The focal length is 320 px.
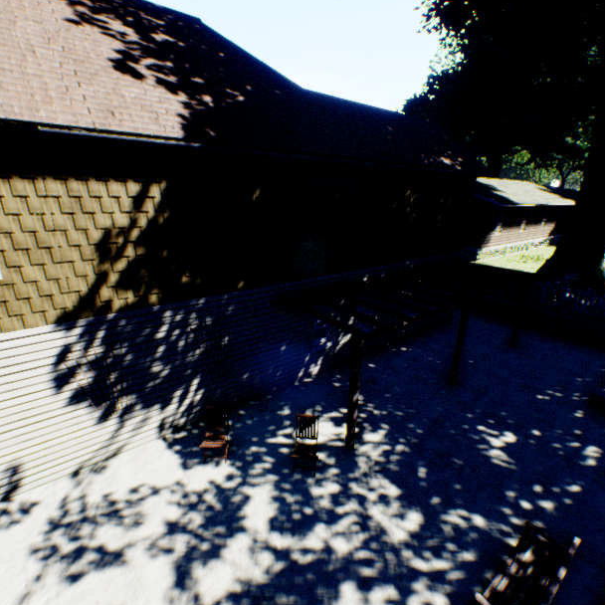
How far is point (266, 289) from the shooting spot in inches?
350

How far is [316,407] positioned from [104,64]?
32.0 ft

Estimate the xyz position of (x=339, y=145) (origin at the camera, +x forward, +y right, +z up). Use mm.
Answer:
(9301, 1085, 4542)

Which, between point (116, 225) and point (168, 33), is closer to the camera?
point (116, 225)

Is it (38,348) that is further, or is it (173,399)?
(173,399)

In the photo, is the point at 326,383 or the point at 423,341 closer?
the point at 326,383

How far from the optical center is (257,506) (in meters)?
6.35

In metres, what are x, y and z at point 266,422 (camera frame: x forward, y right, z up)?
(8.73, -1.00, -3.31)

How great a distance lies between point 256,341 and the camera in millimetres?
9164

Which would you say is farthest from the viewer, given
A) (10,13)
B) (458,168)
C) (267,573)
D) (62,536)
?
(458,168)

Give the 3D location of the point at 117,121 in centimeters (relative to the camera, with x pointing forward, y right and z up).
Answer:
(591, -341, 333)

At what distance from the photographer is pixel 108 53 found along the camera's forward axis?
23.5 feet

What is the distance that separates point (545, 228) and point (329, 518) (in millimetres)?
38116

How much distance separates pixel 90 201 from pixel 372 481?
8.09m

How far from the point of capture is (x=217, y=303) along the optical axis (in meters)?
8.11

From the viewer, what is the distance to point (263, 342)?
9321mm

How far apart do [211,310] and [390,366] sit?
6978 millimetres

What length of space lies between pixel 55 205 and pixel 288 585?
7.57m

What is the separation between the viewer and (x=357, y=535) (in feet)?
19.1

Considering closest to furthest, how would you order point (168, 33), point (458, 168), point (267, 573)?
point (267, 573) → point (168, 33) → point (458, 168)

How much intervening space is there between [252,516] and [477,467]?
5.20 m

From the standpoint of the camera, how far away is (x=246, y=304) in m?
8.64

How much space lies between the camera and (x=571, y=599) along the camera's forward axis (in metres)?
4.94
